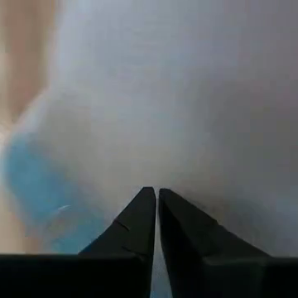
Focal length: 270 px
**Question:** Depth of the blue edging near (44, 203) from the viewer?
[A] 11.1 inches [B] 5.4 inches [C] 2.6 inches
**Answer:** B

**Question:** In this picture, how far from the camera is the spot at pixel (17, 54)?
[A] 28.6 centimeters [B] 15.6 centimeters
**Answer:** B

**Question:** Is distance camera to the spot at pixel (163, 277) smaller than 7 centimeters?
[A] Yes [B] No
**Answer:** B

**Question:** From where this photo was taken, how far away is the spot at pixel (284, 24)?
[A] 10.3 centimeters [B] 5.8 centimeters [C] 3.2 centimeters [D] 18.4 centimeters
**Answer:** A

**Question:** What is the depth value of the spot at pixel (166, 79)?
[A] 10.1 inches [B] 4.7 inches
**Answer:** B

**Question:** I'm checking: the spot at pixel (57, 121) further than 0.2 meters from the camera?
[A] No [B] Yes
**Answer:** A

